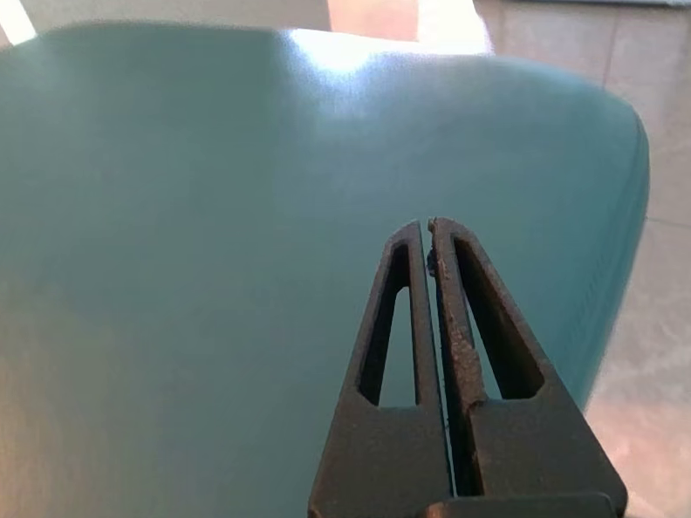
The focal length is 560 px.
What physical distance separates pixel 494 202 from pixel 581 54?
1.616 metres

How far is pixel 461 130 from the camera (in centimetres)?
24.9

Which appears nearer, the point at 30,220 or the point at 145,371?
the point at 145,371

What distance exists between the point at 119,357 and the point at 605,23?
1.930 meters

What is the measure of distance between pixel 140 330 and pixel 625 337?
84.8cm

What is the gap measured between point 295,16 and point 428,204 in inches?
33.23

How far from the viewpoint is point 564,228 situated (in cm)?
19.5

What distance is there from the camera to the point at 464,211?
0.211 m

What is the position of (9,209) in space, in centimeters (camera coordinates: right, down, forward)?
(-14.9, -2.2, 26.0)

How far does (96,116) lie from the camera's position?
0.307 meters

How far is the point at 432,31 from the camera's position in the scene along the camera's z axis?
1.802 m

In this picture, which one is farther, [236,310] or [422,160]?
[422,160]

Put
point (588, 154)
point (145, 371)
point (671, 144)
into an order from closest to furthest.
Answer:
point (145, 371) < point (588, 154) < point (671, 144)

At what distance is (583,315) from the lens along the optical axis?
0.590 feet

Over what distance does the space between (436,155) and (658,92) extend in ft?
4.693

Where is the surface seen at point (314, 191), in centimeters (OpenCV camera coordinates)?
(-1.2, -2.8, 23.4)

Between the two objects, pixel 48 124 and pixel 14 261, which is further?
pixel 48 124

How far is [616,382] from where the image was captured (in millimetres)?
807

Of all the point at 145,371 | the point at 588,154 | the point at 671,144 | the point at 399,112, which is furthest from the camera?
the point at 671,144

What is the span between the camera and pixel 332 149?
25.2 centimetres

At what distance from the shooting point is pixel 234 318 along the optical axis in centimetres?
19.3

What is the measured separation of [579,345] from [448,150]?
0.102m

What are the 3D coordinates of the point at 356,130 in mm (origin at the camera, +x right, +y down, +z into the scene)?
(6, -60, 261)
